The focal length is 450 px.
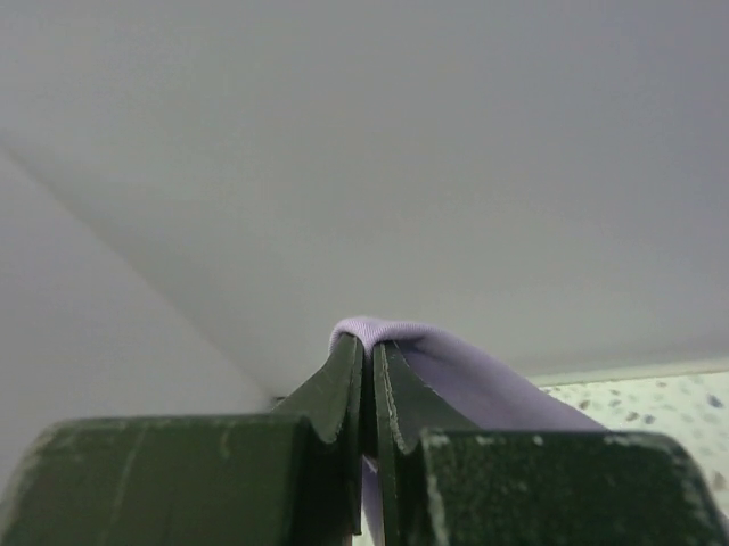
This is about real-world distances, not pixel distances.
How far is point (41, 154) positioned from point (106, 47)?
30.7cm

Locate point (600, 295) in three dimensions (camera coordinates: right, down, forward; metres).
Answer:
(0.342, 0.023, 0.670)

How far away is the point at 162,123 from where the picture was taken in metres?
0.663

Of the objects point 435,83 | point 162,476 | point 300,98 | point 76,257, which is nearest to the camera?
point 162,476

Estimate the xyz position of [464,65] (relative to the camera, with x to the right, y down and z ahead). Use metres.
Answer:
(0.100, -0.237, 0.491)

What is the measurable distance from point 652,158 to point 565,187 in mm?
97

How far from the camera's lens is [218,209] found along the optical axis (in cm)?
76.1

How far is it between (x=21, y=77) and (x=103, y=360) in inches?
19.84

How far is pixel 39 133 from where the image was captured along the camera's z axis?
29.40 inches

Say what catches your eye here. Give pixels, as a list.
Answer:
- purple cloth [456,375]

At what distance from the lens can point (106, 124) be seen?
27.38 inches

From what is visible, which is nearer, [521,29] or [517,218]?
[521,29]

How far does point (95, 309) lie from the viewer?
0.872 meters

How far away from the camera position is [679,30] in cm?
41.8

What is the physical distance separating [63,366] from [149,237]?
282mm

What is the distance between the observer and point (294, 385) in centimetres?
113.2

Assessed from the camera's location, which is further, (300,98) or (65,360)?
(65,360)

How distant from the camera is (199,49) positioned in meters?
0.564
